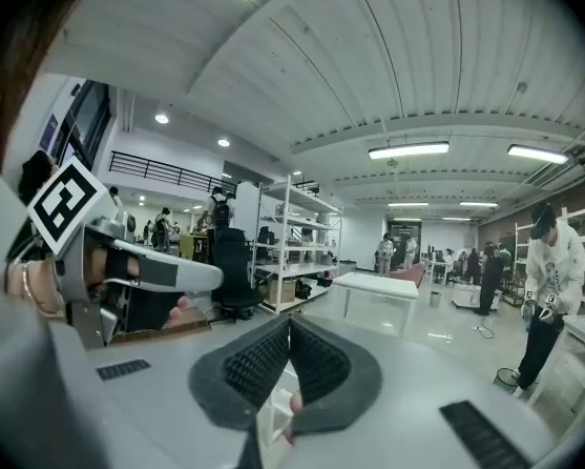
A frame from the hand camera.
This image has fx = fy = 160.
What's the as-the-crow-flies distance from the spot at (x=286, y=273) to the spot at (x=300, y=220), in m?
~0.827 m.
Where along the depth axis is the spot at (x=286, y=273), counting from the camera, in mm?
~2133 mm.
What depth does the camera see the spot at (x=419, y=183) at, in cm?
~360.0 cm.
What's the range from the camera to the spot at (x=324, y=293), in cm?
~335.8 cm.
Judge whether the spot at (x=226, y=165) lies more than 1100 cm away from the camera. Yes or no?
No.
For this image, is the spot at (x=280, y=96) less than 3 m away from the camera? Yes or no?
Yes.
